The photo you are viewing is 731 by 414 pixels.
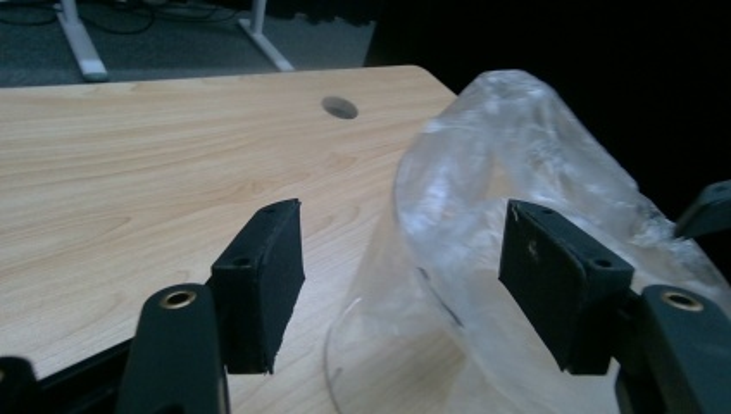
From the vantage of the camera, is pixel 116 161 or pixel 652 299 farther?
pixel 116 161

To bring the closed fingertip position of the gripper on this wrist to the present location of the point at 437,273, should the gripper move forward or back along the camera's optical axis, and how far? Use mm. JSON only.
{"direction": "forward", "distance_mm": 23}

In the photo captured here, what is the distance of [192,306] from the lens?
65 millimetres

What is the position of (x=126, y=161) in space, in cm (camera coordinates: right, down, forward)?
(-20.2, -3.9, 31.6)

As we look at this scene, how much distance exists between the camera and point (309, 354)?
0.261 meters

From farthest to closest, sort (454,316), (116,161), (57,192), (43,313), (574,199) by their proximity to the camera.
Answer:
(116,161) → (57,192) → (43,313) → (574,199) → (454,316)

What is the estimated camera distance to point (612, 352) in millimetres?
70

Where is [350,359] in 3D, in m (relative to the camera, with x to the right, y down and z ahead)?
(-0.010, 0.110, 0.269)

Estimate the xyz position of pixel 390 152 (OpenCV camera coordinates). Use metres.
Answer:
(0.032, -0.066, 0.459)

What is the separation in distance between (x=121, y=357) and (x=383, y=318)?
0.826 feet

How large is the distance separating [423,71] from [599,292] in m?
0.652

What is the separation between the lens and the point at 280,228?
86 millimetres

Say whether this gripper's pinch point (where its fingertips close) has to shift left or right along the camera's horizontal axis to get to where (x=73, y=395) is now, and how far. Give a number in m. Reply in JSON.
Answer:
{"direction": "left", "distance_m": 0.056}

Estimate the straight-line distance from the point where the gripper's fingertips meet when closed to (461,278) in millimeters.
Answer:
40

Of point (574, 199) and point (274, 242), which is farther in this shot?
point (574, 199)

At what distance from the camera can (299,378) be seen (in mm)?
248

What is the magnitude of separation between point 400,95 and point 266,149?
268 mm

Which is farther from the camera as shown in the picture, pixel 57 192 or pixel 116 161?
pixel 116 161

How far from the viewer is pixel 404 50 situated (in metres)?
1.343

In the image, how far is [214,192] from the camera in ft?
1.071

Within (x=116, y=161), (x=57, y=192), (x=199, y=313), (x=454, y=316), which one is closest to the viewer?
(x=199, y=313)

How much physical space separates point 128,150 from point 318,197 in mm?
171

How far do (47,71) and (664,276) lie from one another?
5.566 feet

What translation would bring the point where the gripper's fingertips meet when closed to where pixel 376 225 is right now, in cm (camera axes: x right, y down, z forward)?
(0.2, 1.1, 25.4)

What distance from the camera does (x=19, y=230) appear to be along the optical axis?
248 mm

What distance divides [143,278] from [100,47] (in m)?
1.586

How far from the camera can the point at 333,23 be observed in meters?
2.395
